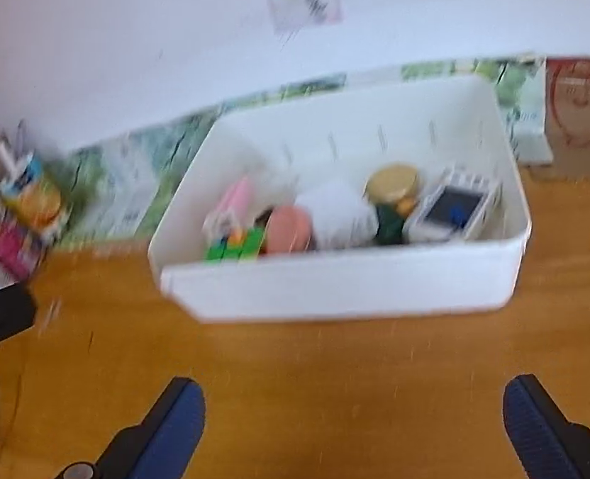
the spot at pixel (527,145) depth estimate (centimetres)	43.3
camera-to-spot at pixel (451,320) distance (centimetres)	33.0
the spot at pixel (147,467) distance from the spot at pixel (116,349) (centimetres)	39.6
